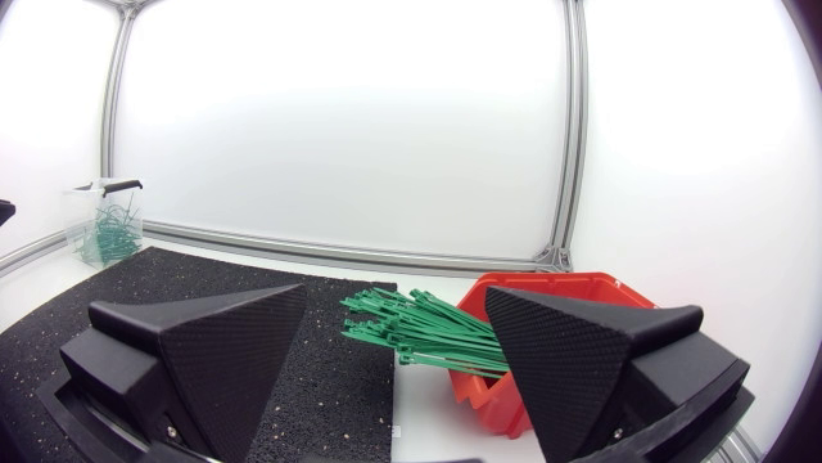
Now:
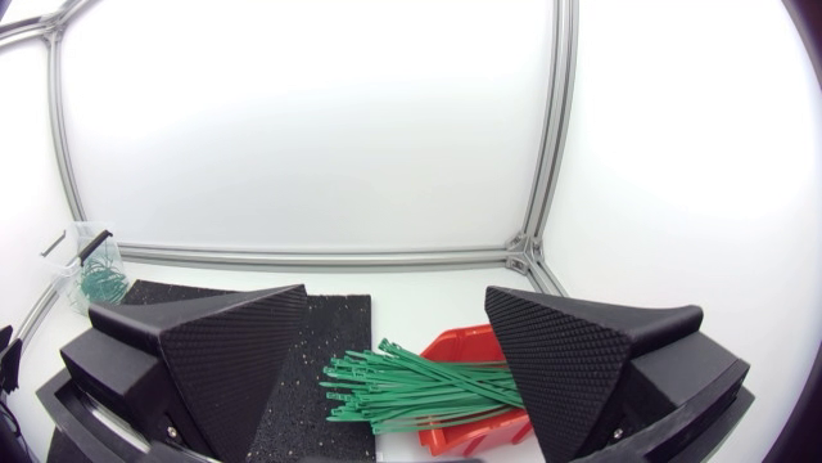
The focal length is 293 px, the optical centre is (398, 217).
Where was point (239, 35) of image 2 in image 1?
[306, 37]
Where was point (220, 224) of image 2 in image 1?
[250, 209]
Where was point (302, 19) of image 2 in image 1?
[362, 32]
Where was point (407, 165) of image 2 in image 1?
[441, 167]
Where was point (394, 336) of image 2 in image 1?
hidden
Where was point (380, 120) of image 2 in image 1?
[420, 123]
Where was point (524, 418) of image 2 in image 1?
hidden
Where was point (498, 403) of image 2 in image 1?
hidden
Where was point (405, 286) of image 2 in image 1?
[431, 285]
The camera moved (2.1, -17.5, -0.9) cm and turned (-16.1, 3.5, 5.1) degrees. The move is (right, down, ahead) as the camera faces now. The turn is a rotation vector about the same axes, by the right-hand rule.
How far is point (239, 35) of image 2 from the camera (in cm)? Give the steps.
Same point in image 1: (306, 37)
Lens distortion: too large to triangulate
Estimated depth ≈ 40.7 cm
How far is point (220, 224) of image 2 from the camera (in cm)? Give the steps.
Same point in image 1: (250, 209)
Lens distortion: too large to triangulate
Estimated depth ≈ 59.3 cm
